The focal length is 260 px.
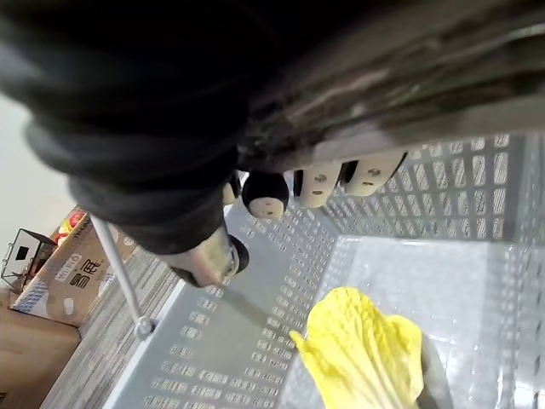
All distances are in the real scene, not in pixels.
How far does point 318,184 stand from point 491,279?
253 millimetres

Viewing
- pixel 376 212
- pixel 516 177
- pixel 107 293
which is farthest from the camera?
pixel 107 293

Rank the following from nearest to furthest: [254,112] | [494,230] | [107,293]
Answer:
[254,112], [494,230], [107,293]

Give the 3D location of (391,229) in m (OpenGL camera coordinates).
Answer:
(0.157, -0.019, -0.321)

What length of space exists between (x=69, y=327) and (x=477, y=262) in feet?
4.653

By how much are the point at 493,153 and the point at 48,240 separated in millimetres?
1486

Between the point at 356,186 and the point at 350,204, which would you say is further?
the point at 350,204

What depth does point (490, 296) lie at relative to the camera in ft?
0.775

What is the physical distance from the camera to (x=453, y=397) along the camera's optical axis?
0.695 feet

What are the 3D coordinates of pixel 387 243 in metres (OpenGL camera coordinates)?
(0.156, -0.037, -0.330)

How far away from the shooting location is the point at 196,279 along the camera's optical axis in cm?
10.1

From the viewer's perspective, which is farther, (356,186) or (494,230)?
(494,230)

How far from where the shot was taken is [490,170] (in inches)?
7.95

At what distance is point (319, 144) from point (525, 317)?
211 millimetres

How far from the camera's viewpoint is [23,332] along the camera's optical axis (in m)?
0.931

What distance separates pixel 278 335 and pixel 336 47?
28.3 cm

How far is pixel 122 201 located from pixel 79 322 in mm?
1415

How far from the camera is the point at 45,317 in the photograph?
41.31 inches

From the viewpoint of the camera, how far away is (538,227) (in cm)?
16.8

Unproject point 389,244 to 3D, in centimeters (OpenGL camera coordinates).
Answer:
(15.9, -3.8, -32.8)

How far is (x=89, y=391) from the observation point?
0.881 m

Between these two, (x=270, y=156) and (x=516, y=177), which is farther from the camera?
(x=516, y=177)

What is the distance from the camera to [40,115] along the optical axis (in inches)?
1.87
